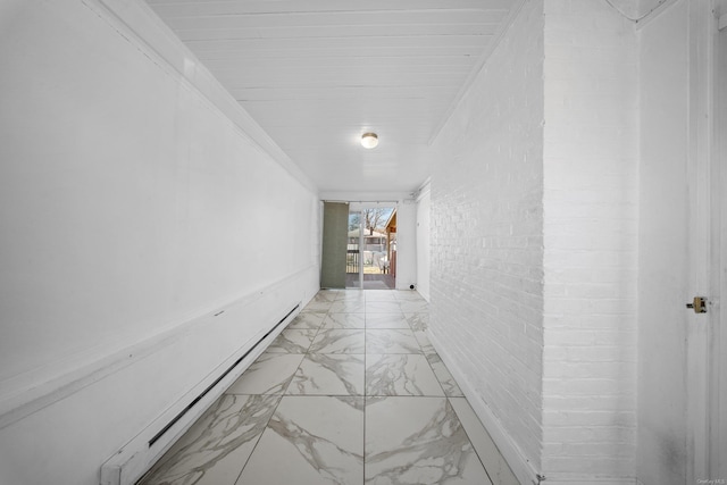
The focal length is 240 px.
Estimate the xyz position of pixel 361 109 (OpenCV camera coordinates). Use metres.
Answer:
(-0.02, -1.27, 2.34)

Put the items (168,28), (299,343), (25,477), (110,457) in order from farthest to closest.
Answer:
1. (299,343)
2. (168,28)
3. (110,457)
4. (25,477)

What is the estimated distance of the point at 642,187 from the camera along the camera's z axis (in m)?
1.13

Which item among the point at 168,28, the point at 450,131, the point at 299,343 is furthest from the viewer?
the point at 299,343

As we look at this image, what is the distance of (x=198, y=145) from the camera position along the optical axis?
174cm

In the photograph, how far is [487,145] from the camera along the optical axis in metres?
1.63

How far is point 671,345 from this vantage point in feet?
3.40

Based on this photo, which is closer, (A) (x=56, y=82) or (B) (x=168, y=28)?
(A) (x=56, y=82)

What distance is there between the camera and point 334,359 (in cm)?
256

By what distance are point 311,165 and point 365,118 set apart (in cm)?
181

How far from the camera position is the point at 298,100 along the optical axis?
219 centimetres

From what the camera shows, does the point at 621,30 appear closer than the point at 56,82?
No

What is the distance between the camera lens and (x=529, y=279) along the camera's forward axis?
48.4 inches

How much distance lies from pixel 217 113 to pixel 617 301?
283 cm

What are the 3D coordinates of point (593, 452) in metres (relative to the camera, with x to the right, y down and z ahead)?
(1.09, 0.99, 1.16)

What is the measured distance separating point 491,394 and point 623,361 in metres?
0.72

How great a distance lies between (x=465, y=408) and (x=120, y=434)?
2.05 meters

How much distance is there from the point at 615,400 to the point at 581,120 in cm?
132

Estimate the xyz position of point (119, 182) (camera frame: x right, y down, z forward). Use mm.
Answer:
(-1176, -291, 1180)

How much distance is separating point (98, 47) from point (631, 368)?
111 inches

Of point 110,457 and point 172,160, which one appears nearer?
point 110,457

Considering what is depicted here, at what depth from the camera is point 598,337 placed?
114cm

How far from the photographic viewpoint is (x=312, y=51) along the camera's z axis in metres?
1.62
